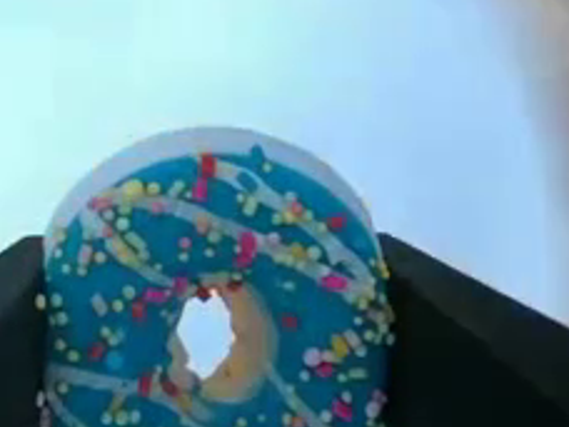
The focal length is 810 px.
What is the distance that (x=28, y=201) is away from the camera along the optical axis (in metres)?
0.16

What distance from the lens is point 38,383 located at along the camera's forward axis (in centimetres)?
9.1

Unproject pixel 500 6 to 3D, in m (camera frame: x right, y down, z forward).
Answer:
(0.040, -0.040, 0.160)

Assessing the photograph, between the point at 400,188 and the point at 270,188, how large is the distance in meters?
0.08

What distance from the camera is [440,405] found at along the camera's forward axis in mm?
88

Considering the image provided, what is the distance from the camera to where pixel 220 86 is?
0.16 meters

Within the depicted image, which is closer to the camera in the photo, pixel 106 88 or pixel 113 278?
pixel 113 278

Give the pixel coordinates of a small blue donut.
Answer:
(213, 338)

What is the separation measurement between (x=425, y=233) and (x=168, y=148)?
0.09m

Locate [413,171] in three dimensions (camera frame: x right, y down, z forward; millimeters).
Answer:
(24, -9, 167)

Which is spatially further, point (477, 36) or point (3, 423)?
point (477, 36)

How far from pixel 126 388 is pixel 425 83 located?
97 mm

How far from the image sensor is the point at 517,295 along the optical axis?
171 mm

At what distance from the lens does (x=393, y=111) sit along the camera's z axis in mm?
164

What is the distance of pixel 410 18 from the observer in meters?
0.16

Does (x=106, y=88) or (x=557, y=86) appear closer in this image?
(x=106, y=88)

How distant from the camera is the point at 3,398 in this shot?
77mm

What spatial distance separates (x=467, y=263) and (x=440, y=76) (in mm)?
38
